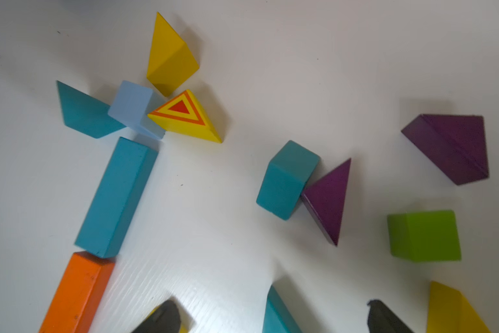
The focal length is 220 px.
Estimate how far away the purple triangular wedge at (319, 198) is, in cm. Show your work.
Real size ≈ 3.0 cm
Edge pixels: (301, 195), (344, 202)
Size in the image = √((344 - 301)² + (202 - 195)²) = 44 px
Depth = focal length × real size / size in the image = 220 × 3.0 / 44 = 15.0 cm
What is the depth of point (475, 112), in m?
0.178
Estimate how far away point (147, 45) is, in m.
0.212
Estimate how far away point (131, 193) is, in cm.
18.0
